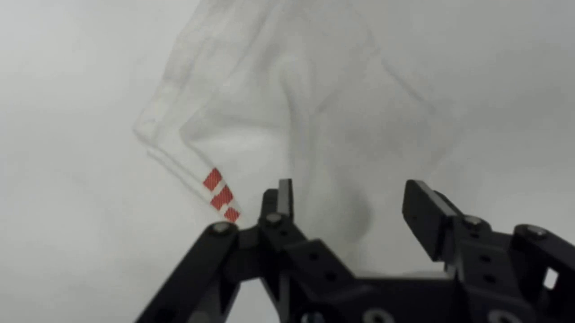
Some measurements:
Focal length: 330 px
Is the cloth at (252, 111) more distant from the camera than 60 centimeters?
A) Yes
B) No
B)
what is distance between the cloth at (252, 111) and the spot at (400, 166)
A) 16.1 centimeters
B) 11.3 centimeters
B)
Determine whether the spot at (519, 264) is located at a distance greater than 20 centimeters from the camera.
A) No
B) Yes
A)
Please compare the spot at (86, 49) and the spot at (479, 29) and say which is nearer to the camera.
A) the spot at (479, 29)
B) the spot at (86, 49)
A)
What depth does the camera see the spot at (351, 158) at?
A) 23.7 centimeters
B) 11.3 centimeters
A)
